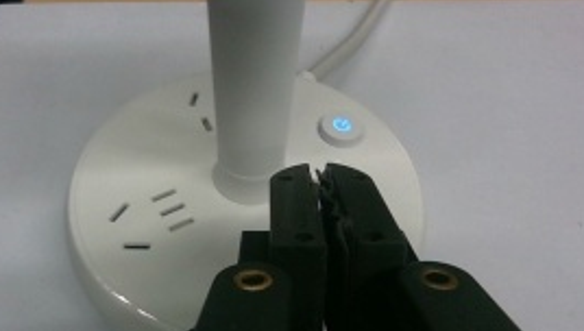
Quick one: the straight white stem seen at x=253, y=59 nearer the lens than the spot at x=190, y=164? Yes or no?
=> Yes.
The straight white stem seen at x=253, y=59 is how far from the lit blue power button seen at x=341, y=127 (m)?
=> 0.068
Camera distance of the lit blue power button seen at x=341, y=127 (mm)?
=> 174
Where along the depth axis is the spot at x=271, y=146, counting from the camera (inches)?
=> 5.5
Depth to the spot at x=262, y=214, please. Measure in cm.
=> 14.9
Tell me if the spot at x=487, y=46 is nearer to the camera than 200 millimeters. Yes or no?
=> No.
